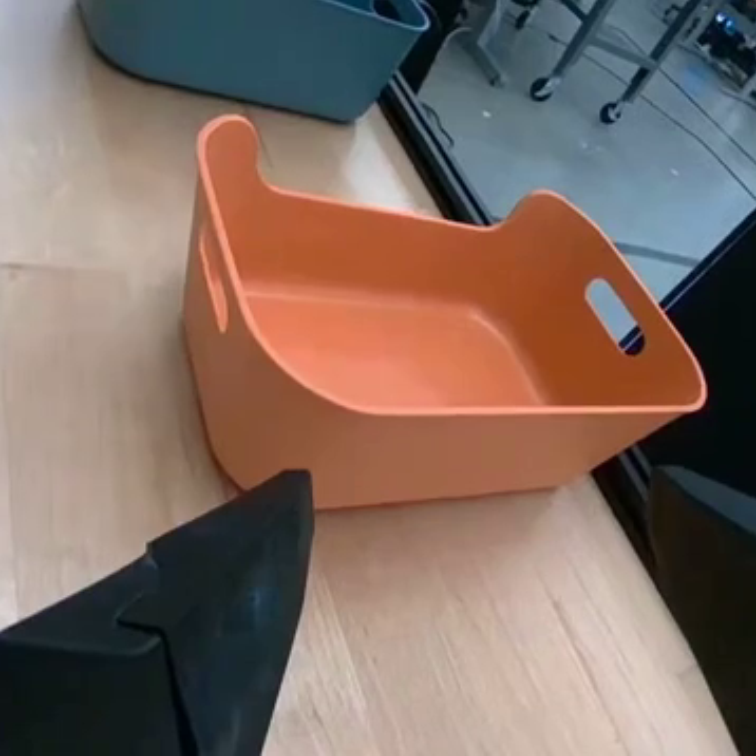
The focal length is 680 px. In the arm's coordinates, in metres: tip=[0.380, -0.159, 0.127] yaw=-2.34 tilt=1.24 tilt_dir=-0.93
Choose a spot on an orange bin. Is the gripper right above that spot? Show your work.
Orange bin: at (414, 357)
Going straight down, the gripper lands: below the image
Offset right in the image ≈ 0.042 m
Offset up in the image ≈ 0.190 m
Image right, in the arm's axes = (cos(yaw), sin(yaw)) = (cos(-2.34), sin(-2.34)) = (-0.696, -0.718)
Image up, in the arm's axes = (-sin(yaw), cos(yaw)) = (0.718, -0.696)
Move = offset right * image right + offset up * image up = 0.042 * (-0.696, -0.718) + 0.190 * (0.718, -0.696) = (0.107, -0.162) m
Goal = tip + move = (0.380, -0.159) + (0.107, -0.162) = (0.487, -0.321) m
Length of the move = sqrt(0.107^2 + (-0.162)^2) = 0.194 m
Lined up (within 0.02 m)? 0.194 >= 0.02, so no
